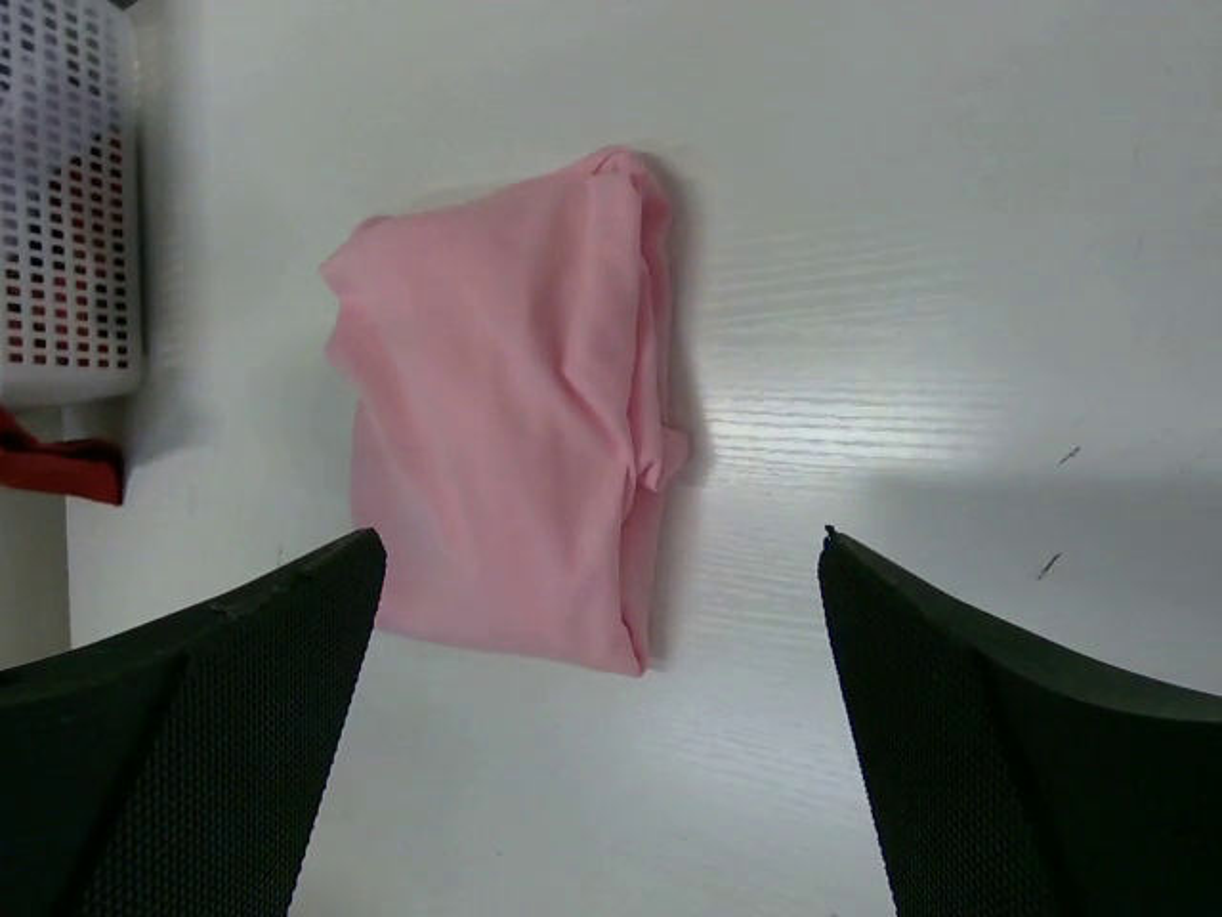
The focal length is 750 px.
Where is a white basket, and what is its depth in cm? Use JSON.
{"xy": [69, 304], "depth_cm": 49.4}
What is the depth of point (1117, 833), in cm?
6.0
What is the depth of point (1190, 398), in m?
0.220
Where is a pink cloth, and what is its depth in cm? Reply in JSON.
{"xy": [503, 335], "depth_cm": 30.2}
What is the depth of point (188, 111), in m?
0.515
